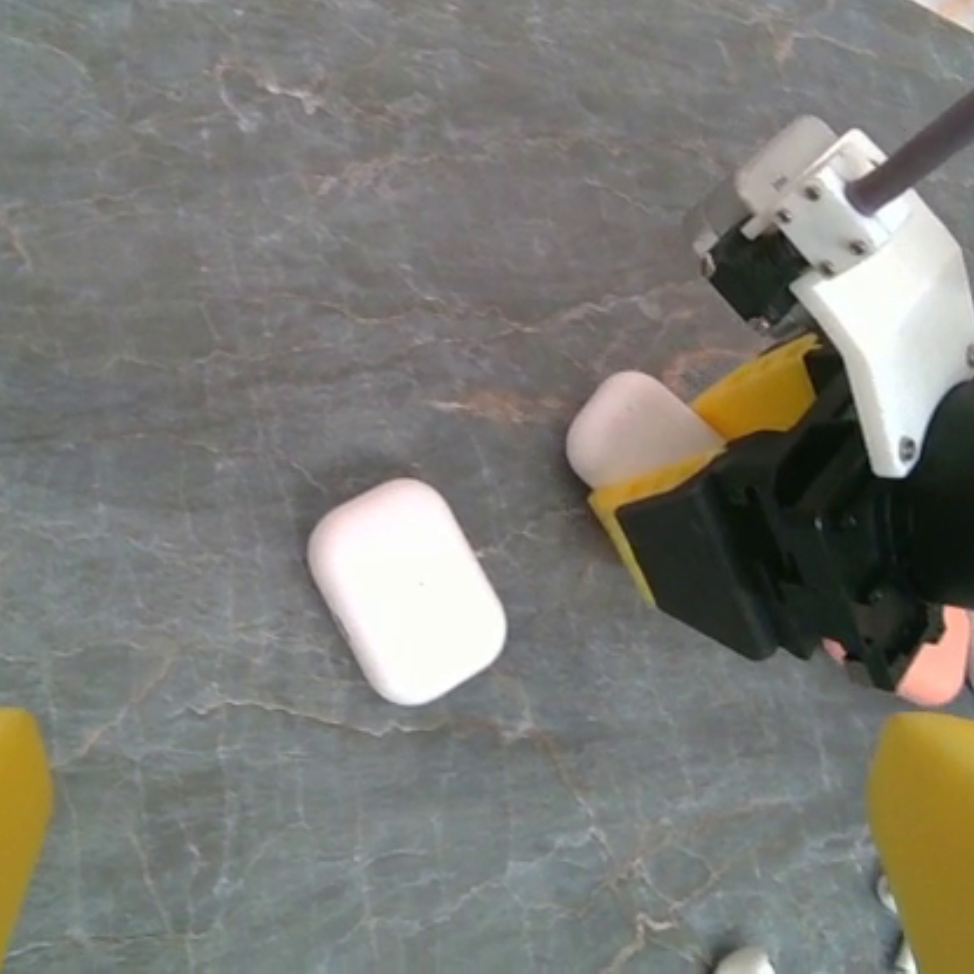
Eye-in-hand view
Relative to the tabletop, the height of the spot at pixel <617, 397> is 2.2 cm.
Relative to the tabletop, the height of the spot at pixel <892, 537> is 10.2 cm.
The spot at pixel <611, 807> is 0.0 cm above the tabletop.
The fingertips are 16.6 cm off the tabletop.
